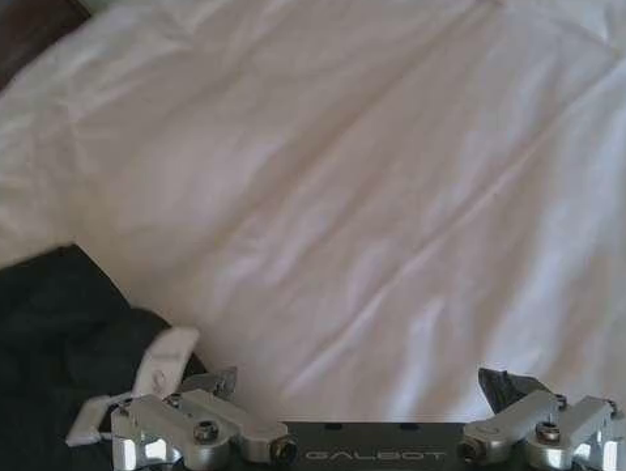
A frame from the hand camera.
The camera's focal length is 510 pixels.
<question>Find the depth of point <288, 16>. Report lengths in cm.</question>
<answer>Looks like 74.8 centimeters.</answer>
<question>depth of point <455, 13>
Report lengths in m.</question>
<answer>Depth: 0.546 meters.</answer>
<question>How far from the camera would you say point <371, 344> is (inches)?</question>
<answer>Somewhere near 14.5 inches.</answer>
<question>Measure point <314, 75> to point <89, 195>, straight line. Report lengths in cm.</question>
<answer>Just about 37.2 centimeters.</answer>
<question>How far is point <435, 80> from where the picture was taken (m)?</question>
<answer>Depth: 0.489 meters.</answer>
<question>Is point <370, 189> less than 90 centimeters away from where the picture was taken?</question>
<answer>Yes</answer>
